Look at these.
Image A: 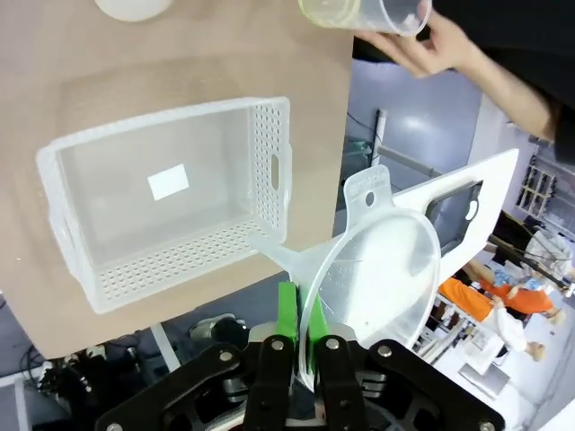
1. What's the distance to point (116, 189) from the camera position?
37 cm
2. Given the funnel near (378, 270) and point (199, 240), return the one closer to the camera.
the funnel near (378, 270)
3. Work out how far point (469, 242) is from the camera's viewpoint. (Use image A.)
128 cm
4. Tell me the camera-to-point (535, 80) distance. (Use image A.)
32 cm
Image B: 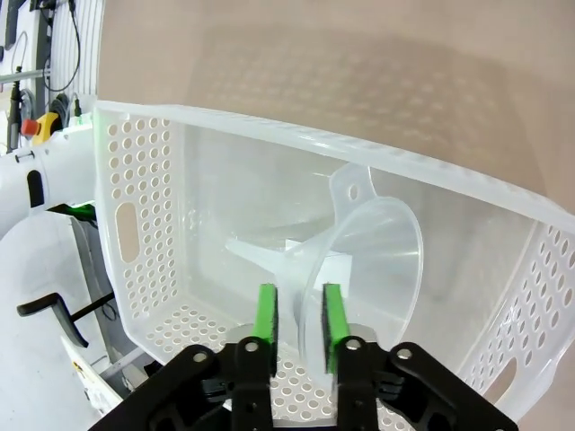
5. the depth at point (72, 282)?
239 cm
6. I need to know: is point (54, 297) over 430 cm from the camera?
no
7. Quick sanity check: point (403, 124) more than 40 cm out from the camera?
no
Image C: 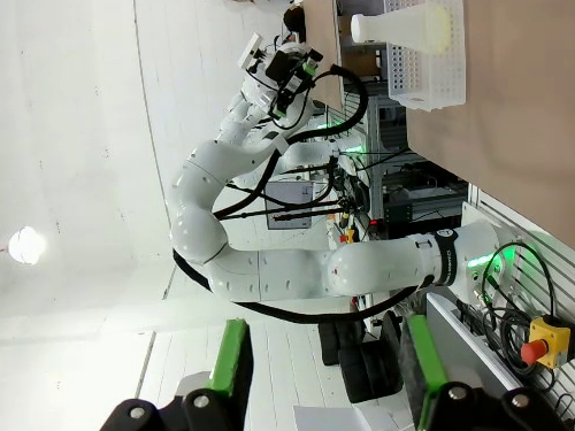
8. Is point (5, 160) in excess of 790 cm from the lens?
no
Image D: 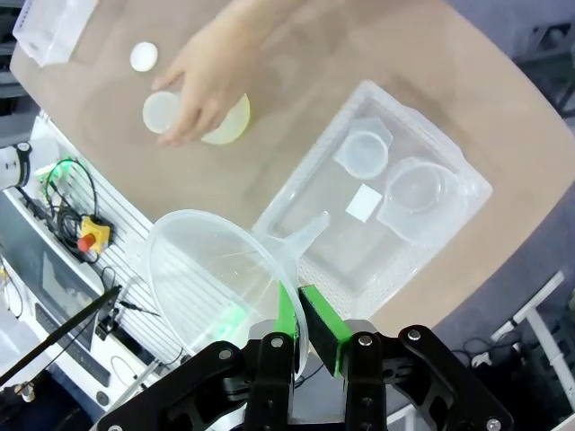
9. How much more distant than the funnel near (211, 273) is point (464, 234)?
28 cm
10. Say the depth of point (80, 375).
106 cm
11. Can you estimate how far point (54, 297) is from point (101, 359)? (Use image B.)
160 cm
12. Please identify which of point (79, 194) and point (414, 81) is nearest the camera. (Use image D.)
point (414, 81)
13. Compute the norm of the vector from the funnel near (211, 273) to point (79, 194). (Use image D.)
85 cm
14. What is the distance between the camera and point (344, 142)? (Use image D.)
46 cm
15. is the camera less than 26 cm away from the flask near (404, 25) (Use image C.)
no
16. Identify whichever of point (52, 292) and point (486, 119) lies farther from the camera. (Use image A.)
point (486, 119)
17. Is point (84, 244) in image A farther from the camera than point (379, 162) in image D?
no
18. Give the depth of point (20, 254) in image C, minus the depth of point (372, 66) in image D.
329 cm
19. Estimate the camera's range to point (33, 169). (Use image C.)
380 cm
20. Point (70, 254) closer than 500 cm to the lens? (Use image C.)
yes
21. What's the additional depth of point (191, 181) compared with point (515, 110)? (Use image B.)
13 cm
